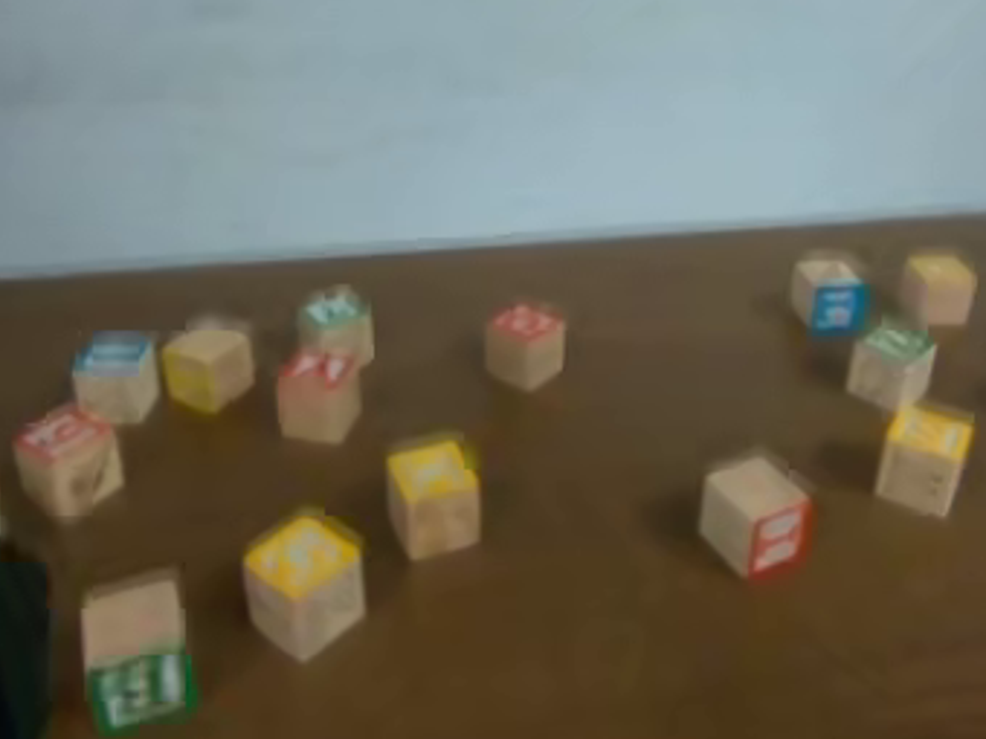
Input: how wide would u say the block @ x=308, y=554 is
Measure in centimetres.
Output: About 4.7 cm across.
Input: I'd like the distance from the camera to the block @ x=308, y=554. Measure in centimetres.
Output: Approximately 33.3 cm.
